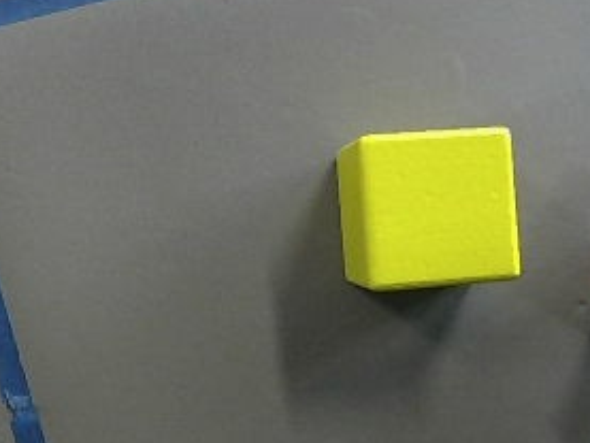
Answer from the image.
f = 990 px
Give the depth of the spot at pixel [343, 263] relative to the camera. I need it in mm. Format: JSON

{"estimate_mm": 360}

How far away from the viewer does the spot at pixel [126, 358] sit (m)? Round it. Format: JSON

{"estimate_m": 0.35}

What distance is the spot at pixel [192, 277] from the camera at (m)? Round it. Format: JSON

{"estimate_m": 0.35}

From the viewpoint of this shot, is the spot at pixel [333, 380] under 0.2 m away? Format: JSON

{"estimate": false}

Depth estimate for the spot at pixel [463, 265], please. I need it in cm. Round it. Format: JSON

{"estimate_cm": 31}

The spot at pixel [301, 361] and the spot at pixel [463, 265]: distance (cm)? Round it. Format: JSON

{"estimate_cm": 8}

